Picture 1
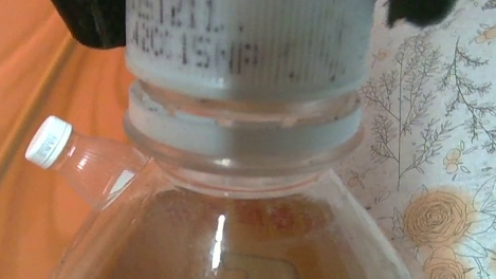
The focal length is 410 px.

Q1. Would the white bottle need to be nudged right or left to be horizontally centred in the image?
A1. Right

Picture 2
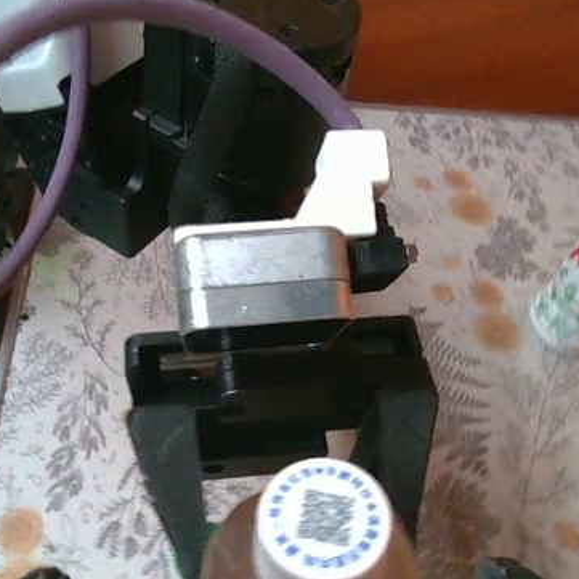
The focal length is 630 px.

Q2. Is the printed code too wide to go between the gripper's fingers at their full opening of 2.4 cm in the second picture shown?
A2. No

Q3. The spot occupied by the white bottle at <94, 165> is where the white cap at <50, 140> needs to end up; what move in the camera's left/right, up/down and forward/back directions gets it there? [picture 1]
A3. Right: 2.7 cm, down: 1.8 cm, forward: 2.1 cm

